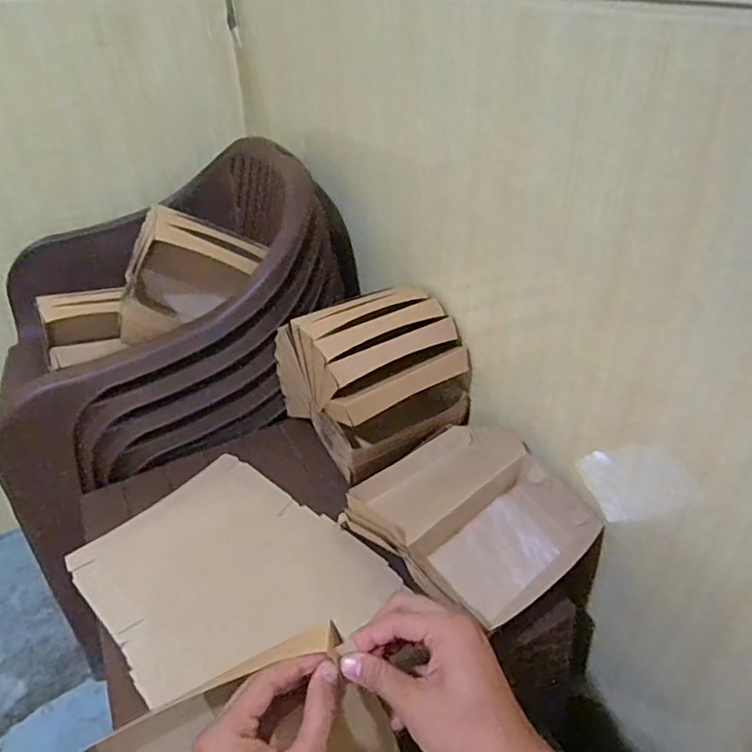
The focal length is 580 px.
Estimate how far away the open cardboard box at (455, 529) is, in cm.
65.2
